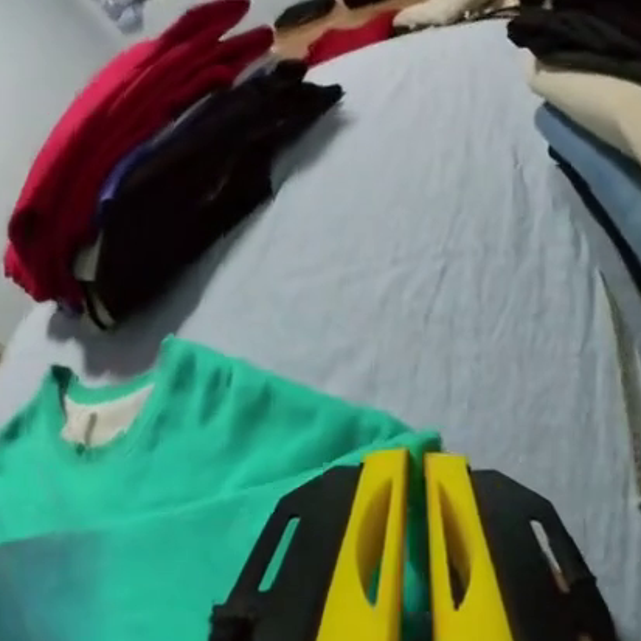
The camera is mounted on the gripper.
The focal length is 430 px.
Q1. what is distance of the spot at (62, 543) to the camera
A1. around 28.9 centimetres

Q2. what is distance of the spot at (447, 354) to the camera
A2. around 22.5 centimetres

Q3. what is distance of the spot at (176, 443) to the camera
A3. around 28.9 centimetres

Q4. what is distance of the spot at (270, 393) to the camera
A4. around 25.4 centimetres

